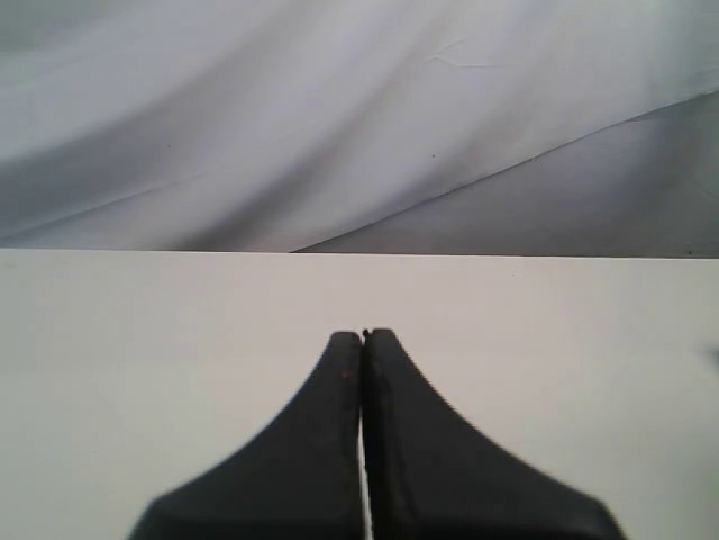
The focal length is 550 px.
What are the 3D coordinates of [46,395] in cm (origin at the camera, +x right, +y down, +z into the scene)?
(-25.0, 12.1, 45.0)

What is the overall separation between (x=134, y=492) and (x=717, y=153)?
105.2 centimetres

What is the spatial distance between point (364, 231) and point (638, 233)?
1.717 ft

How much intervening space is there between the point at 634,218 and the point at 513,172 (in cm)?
26.2

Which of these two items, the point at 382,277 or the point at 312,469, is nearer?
the point at 312,469

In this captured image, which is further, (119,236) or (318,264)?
(119,236)

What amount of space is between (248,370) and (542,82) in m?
0.689

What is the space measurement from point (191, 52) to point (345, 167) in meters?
0.291

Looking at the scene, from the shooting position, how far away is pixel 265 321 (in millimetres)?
561

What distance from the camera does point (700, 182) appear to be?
1.013 m

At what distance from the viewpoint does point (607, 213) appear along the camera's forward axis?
103.0 cm

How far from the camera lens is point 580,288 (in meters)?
0.652

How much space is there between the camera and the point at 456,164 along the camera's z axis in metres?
0.950

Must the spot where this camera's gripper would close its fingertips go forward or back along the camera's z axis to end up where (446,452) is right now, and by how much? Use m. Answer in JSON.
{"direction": "back", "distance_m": 0.049}

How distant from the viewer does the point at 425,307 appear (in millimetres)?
594

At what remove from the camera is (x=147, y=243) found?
3.067 feet

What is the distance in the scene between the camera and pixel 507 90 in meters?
0.906

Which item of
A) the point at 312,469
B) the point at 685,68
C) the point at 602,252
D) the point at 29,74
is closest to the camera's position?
the point at 312,469

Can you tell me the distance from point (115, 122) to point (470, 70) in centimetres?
55.7

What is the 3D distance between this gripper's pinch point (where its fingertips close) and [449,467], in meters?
0.054

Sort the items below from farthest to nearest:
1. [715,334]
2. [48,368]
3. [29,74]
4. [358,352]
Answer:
[29,74], [715,334], [48,368], [358,352]

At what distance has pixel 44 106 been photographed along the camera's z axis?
82.9 cm

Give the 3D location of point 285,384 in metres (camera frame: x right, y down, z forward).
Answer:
(-0.061, 0.118, 0.469)

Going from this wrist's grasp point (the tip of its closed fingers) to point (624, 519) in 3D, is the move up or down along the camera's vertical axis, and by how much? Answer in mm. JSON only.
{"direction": "down", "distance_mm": 142}

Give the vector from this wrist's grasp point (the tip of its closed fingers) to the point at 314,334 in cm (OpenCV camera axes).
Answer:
(-4.4, 5.5, 41.9)

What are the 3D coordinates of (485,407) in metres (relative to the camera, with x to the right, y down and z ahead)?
(0.104, 0.131, 0.448)

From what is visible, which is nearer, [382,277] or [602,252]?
[382,277]
